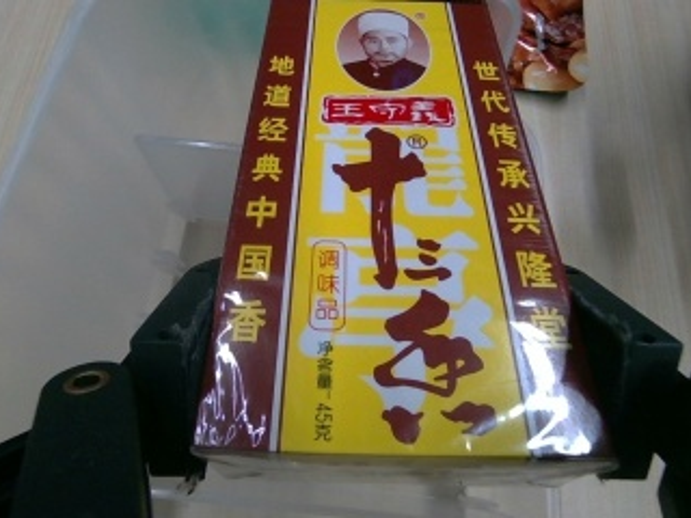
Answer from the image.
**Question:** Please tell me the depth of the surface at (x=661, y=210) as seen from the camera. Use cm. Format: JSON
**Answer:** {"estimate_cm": 21.4}

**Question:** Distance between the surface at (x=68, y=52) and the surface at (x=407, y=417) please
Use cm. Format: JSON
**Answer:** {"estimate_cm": 12.7}

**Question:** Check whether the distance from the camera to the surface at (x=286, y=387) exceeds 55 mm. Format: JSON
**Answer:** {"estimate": true}

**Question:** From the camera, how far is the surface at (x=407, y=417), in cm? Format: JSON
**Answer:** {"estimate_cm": 6.6}

